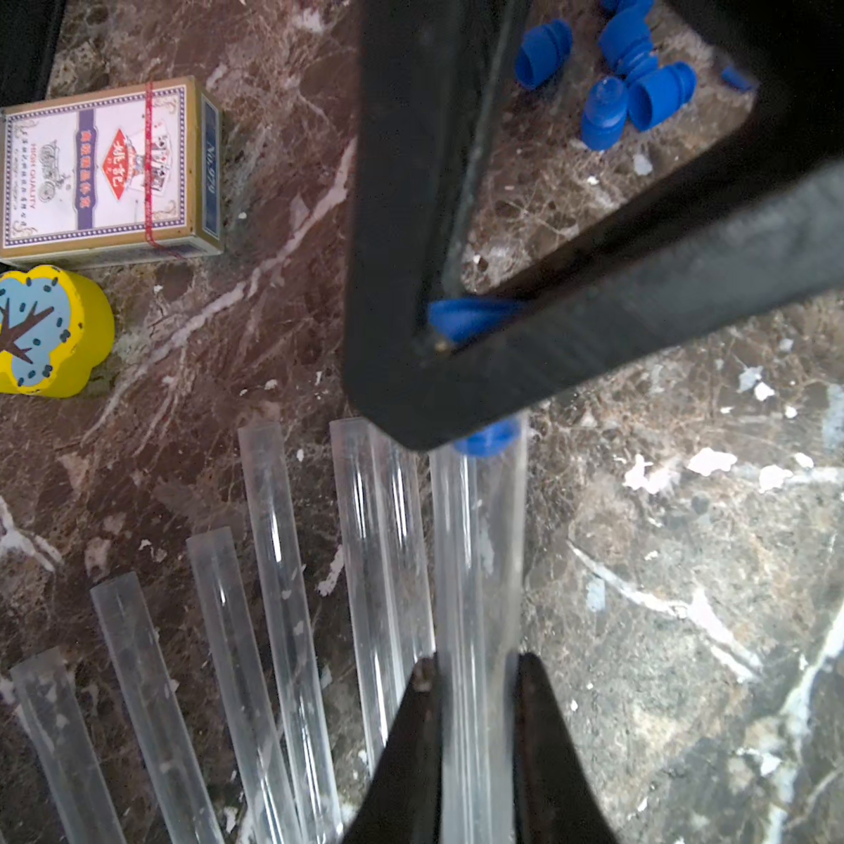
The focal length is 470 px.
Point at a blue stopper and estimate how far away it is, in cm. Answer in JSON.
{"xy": [664, 89], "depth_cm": 16.0}
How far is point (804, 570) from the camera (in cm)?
15.8
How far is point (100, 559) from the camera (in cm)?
19.6
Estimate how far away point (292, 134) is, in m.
0.193
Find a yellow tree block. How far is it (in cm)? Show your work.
Location: (45, 338)
Opposite edges: (34, 394), (46, 265)
Size in the image = sqrt((46 - 34)**2 + (394 - 265)**2) = 130 px
Physical size ~ 4.9 cm
Distance = focal length * physical size / size in the image = 470 * 4.9 / 130 = 17.7 cm
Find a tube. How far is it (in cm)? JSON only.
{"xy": [120, 605], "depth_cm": 19.0}
